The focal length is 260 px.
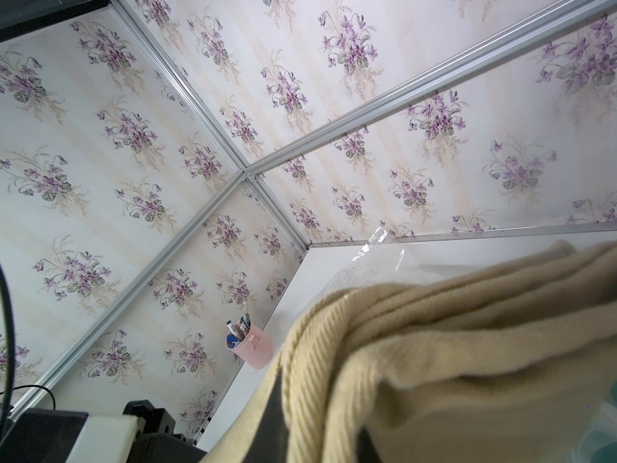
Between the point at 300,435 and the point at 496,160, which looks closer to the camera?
the point at 300,435

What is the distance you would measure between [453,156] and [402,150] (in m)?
0.114

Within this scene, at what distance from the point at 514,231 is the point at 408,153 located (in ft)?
0.976

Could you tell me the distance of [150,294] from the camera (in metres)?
0.755

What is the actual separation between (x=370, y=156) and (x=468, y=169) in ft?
0.766

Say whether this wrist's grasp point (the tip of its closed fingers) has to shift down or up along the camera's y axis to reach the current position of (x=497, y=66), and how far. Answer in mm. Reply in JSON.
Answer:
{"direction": "up", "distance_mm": 323}

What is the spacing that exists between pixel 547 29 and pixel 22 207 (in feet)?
3.422

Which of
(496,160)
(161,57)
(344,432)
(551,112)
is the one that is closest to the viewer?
(344,432)

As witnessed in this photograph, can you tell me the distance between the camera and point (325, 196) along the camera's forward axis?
2.920 feet

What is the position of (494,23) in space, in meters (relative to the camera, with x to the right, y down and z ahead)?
(0.308, -0.322, 0.427)

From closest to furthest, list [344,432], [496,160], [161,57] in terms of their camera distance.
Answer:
[344,432] < [496,160] < [161,57]

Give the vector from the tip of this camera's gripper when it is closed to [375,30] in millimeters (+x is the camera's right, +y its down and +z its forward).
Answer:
(131, -423, 417)

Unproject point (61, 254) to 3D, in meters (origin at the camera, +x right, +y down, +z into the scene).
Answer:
(-0.601, 0.052, 0.630)

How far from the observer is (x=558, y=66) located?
0.422 meters

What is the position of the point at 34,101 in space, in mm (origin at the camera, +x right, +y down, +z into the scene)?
(-651, -287, 615)

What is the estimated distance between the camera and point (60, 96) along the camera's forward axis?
0.646 meters

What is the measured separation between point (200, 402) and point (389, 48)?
3.389ft

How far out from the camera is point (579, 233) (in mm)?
526

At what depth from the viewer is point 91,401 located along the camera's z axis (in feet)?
2.136

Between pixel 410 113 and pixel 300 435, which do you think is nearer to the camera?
pixel 300 435

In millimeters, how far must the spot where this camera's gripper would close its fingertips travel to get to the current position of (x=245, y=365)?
829

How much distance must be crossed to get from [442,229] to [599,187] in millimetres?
307

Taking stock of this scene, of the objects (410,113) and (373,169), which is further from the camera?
(373,169)

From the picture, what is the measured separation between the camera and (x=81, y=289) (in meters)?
0.650

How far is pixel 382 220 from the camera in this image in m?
0.829

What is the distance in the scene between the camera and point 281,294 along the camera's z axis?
1063mm

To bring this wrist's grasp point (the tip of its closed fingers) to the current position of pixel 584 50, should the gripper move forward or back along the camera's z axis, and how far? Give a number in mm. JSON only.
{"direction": "forward", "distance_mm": 302}
